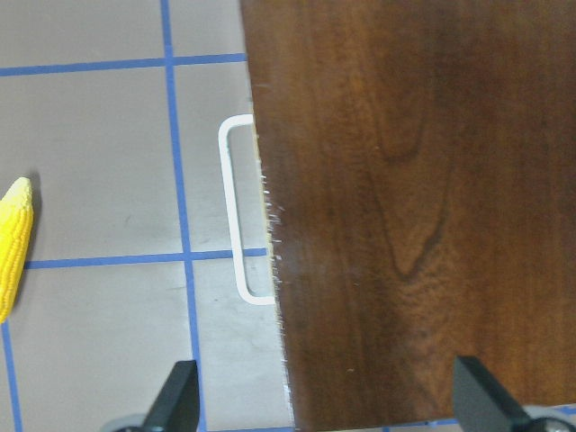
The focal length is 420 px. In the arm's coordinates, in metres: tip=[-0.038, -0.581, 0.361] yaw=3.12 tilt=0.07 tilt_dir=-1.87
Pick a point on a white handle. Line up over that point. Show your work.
White handle: pixel (243, 287)
Going straight down, the gripper lands at: (304, 283)
Error right in the image: about -0.070 m
Error up in the image: about -0.049 m
Image right, in the arm's axes = (cos(yaw), sin(yaw)) = (cos(3.12), sin(3.12)) = (-1.000, 0.022)
Image up, in the arm's axes = (-sin(yaw), cos(yaw)) = (-0.022, -1.000)
Move = error right * image right + error up * image up = -0.070 * (-1.000, 0.022) + (-0.049) * (-0.022, -1.000) = (0.071, 0.047) m
Goal = tip + move = (-0.038, -0.581) + (0.071, 0.047) = (0.033, -0.534) m
Distance to move = sqrt(0.071^2 + 0.047^2) = 0.085 m
Lined up already (within 0.02 m)? 0.085 >= 0.02, so no
